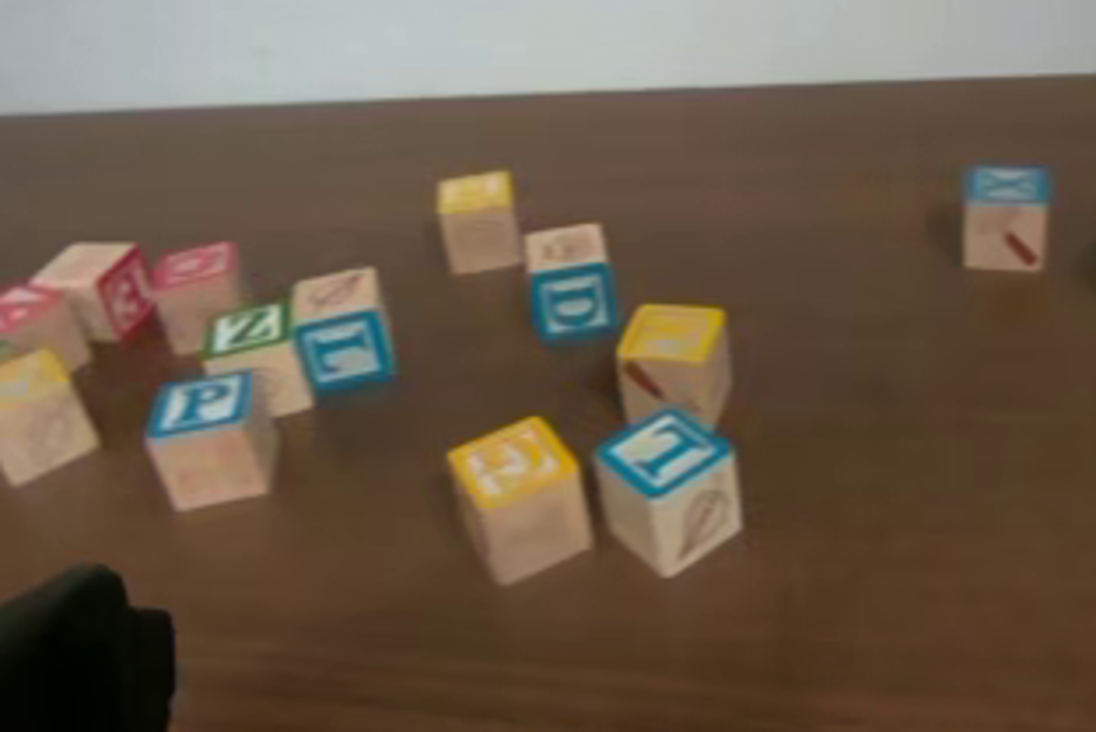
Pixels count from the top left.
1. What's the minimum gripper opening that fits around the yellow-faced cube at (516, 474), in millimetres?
36 millimetres.
